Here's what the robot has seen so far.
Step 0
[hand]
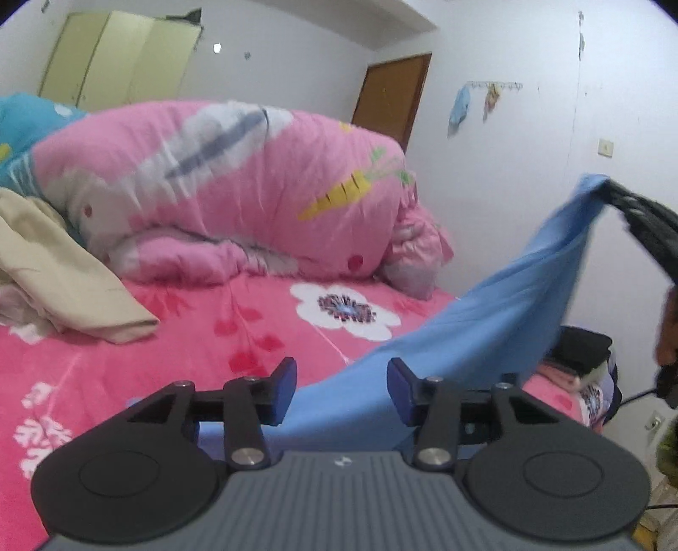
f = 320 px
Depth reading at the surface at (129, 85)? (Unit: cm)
The camera is separated from the surface at (129, 85) by 148.5 centimetres.

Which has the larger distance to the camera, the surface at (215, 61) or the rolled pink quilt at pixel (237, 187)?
Of the surface at (215, 61) and the rolled pink quilt at pixel (237, 187), the one farther from the camera is the surface at (215, 61).

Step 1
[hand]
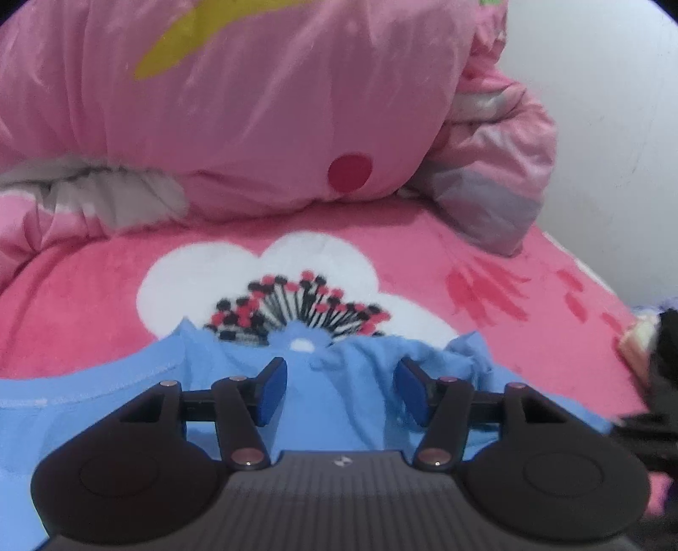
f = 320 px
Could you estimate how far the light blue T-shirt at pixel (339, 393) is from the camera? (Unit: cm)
The estimated depth of the light blue T-shirt at pixel (339, 393) from the camera is 16.6 centimetres.

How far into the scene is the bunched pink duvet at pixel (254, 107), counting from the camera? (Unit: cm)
The camera sees the bunched pink duvet at pixel (254, 107) at a depth of 19.3 centimetres.

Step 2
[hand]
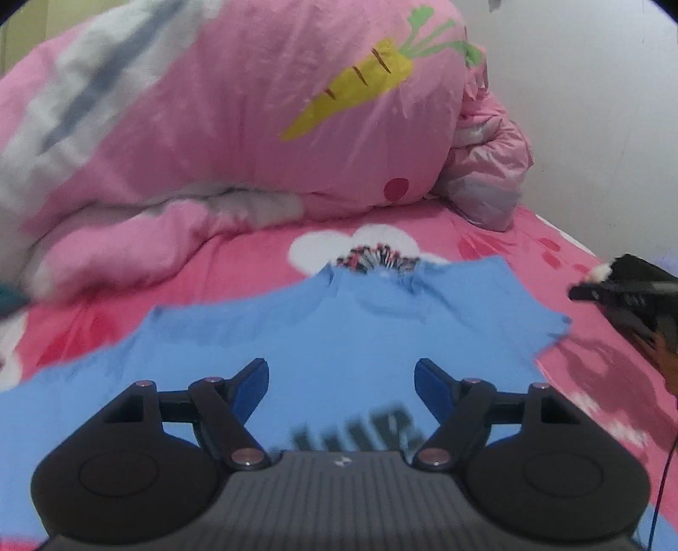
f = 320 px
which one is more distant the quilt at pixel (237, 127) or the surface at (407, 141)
Between the quilt at pixel (237, 127) and the surface at (407, 141), the more distant from the lens is the surface at (407, 141).

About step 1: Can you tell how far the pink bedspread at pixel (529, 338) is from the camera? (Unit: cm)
The photo places the pink bedspread at pixel (529, 338) at a depth of 24.8 centimetres.

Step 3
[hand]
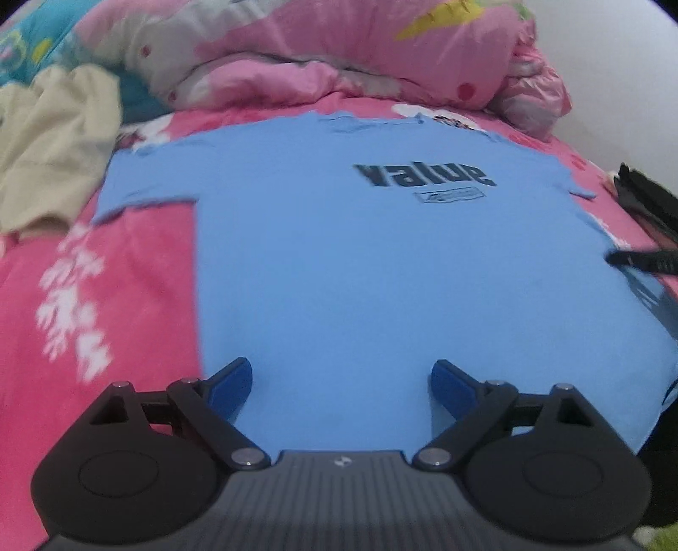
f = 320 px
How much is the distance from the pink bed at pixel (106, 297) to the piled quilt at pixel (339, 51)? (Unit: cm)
Between the pink bed at pixel (106, 297) and the piled quilt at pixel (339, 51), the distance is 56.3 centimetres.

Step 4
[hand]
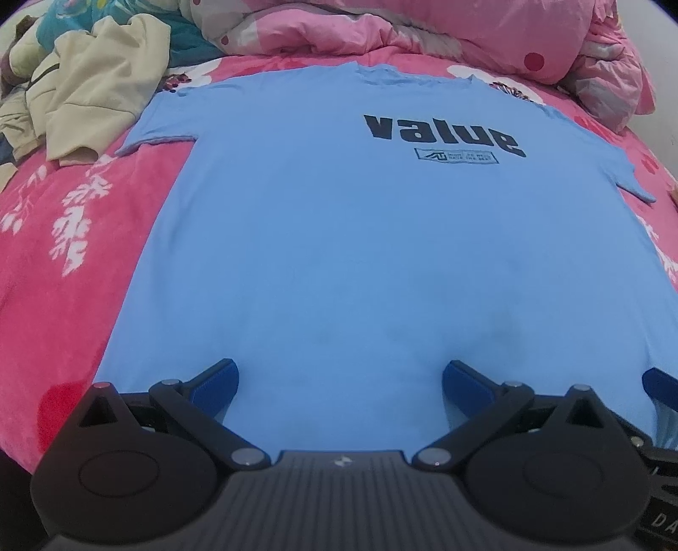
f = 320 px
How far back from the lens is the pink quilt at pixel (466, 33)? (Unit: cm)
Relative to the camera, the pink quilt at pixel (466, 33) sits at a depth of 40.5 centimetres.

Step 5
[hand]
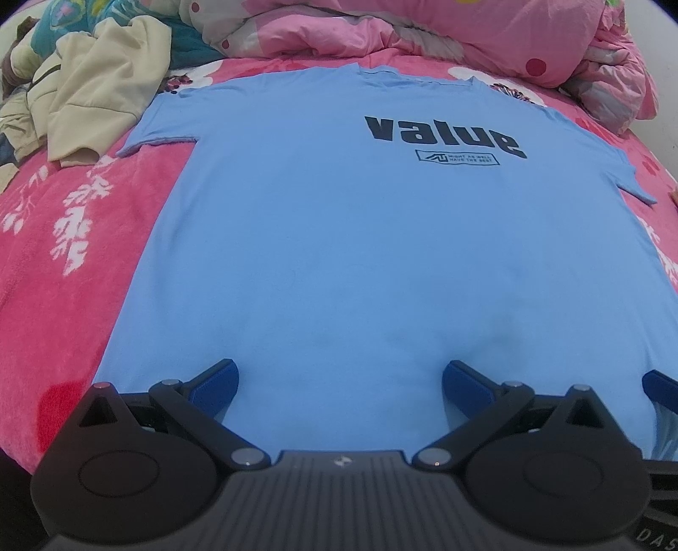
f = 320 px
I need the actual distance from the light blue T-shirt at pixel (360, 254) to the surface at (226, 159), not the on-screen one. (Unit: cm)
A straight line from the light blue T-shirt at pixel (360, 254) to the surface at (226, 159) would be 15.0 centimetres long.

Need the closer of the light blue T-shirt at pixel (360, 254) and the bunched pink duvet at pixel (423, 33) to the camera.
Weighing the light blue T-shirt at pixel (360, 254) against the bunched pink duvet at pixel (423, 33) for camera distance, the nearer is the light blue T-shirt.

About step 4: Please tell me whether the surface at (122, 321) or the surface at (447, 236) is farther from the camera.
Of the surface at (122, 321) and the surface at (447, 236), the one sitting further away is the surface at (447, 236).

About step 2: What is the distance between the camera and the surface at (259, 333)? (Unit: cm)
The camera's distance to the surface at (259, 333) comes out to 29.3 centimetres.

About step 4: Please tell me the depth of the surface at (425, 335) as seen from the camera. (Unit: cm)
The surface at (425, 335) sits 15.2 centimetres from the camera.

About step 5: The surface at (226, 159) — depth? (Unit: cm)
The distance from the camera to the surface at (226, 159) is 23.5 centimetres.

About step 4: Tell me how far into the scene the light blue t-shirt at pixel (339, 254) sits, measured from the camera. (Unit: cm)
The distance between the lens and the light blue t-shirt at pixel (339, 254) is 18.1 centimetres.

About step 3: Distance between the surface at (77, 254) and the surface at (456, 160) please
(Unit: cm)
The vector from the surface at (77, 254) to the surface at (456, 160) has a length of 42.7 centimetres.

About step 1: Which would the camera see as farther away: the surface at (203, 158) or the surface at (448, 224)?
Looking at the surface at (203, 158) and the surface at (448, 224), the one further back is the surface at (448, 224).

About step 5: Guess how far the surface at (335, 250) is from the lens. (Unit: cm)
The camera is separated from the surface at (335, 250) by 18.3 centimetres.

